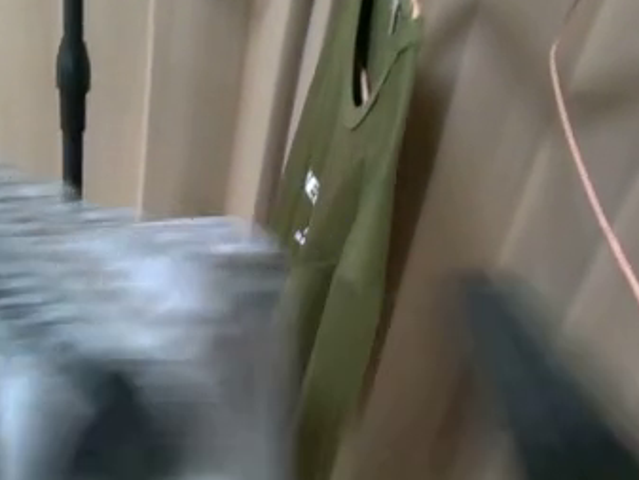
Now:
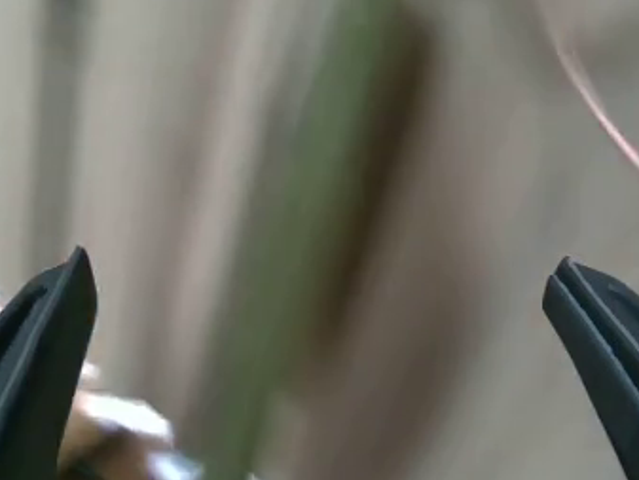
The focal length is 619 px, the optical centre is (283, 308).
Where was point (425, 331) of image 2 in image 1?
[423, 356]
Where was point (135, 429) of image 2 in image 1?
hidden
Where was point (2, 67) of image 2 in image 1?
out of view
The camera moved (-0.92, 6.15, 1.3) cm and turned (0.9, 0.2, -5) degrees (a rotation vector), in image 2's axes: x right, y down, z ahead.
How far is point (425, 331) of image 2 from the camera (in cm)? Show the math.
In image 1: (423, 356)
Lens distortion: small
Corrected for the turn = (423, 356) rotated by (-0.9, -0.2, 5) degrees = (416, 378)
Parallax in y = 378 - 331 = 47 px
Pixels from centre = 378 - 308 = 70 px
Depth = (focal length * move down - pixels from centre * move ahead) / parallax = (619 * 6.15 - 70 * 1.3) / 47 = (3806.85 - 91) / 47 = 3715.85 / 47 = 79.1 cm
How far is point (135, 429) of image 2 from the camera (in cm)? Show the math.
In image 1: hidden, so can't triangulate
Estimated depth ≈ 112.2 cm
